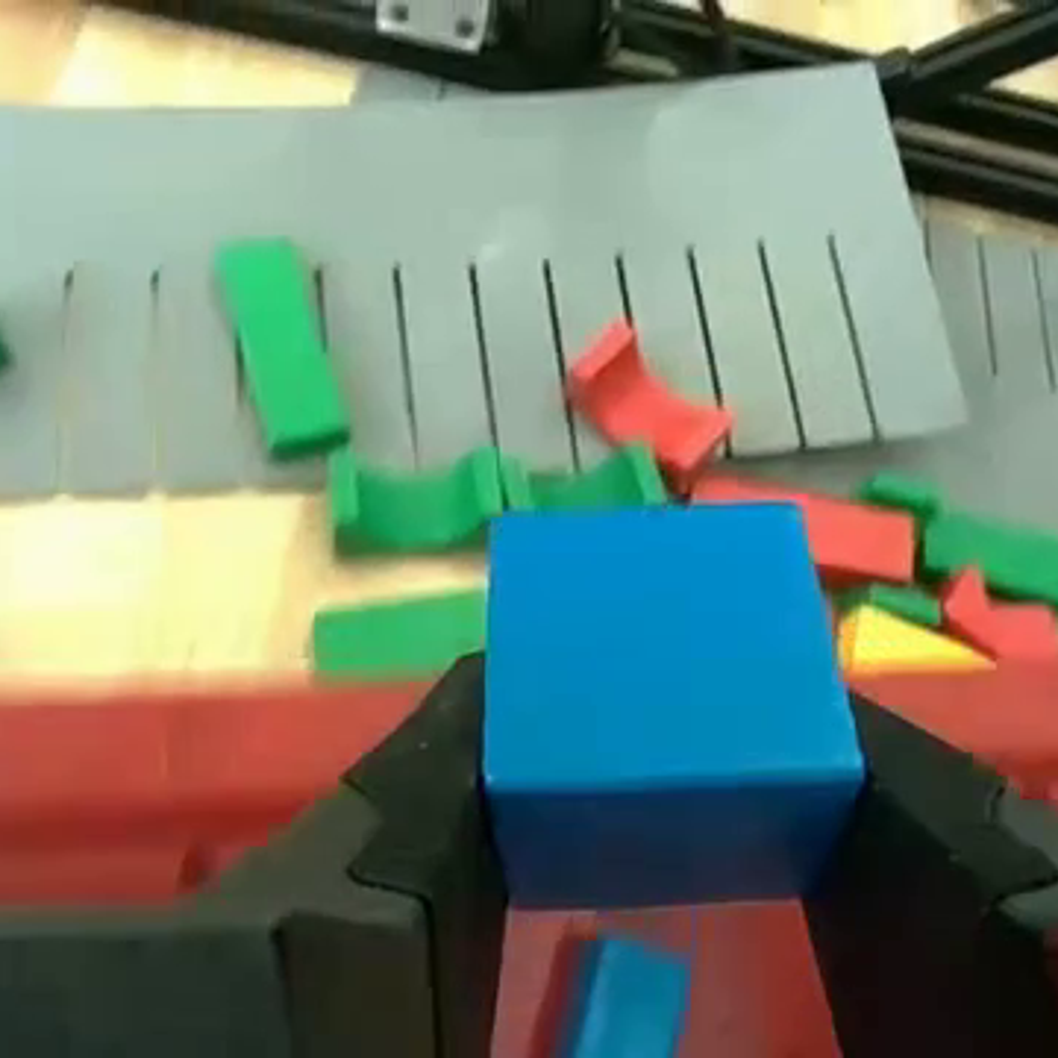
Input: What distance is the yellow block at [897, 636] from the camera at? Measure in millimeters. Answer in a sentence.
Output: Looking through the camera, the yellow block at [897, 636] is about 348 millimeters away.
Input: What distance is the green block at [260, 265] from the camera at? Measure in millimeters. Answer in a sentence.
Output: Looking through the camera, the green block at [260, 265] is about 377 millimeters away.
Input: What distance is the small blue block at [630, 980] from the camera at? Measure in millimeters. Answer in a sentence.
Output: Looking through the camera, the small blue block at [630, 980] is about 281 millimeters away.
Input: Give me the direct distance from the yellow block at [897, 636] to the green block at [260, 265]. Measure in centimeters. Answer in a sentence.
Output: The yellow block at [897, 636] and the green block at [260, 265] are 28.4 centimeters apart.
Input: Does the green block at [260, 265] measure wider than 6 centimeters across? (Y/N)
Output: N
